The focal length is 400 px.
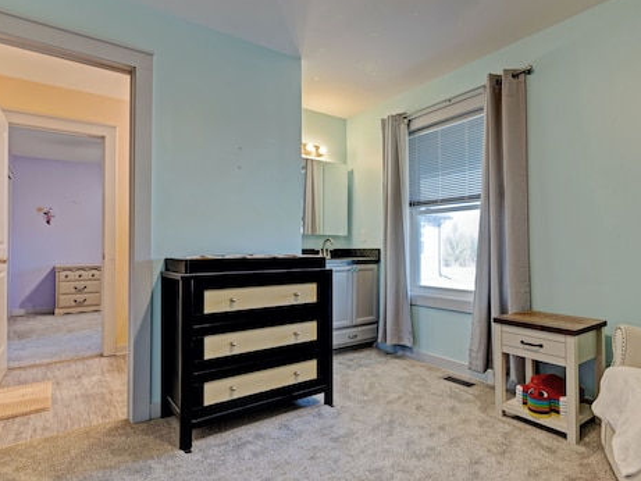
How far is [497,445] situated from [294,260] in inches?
60.8

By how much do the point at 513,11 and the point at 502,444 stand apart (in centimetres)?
258

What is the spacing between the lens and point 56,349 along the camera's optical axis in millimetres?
4372

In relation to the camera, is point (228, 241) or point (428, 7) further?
point (228, 241)

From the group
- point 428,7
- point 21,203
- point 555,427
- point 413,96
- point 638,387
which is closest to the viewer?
point 638,387

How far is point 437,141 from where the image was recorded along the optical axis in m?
3.51

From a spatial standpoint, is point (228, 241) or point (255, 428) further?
point (228, 241)

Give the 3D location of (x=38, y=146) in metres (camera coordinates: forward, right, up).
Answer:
(6.31, -4.04, 1.36)

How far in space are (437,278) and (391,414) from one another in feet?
5.15

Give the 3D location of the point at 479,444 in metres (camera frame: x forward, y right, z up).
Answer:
(2.01, 0.84, -1.07)

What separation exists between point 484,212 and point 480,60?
4.11ft

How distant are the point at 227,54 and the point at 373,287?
8.10 ft

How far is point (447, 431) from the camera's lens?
2.17 m

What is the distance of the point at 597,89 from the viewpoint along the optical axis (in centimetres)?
233

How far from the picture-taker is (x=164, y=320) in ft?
8.46

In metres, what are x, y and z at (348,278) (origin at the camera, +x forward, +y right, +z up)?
(3.95, 0.29, -0.38)

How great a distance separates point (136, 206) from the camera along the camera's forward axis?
101 inches

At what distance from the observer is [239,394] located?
2.30 meters

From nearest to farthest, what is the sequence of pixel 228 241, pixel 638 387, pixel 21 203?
pixel 638 387
pixel 228 241
pixel 21 203

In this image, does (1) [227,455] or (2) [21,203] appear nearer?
(1) [227,455]

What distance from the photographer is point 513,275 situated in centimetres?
267

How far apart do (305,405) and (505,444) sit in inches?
49.5

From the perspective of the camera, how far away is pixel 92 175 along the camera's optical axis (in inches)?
297
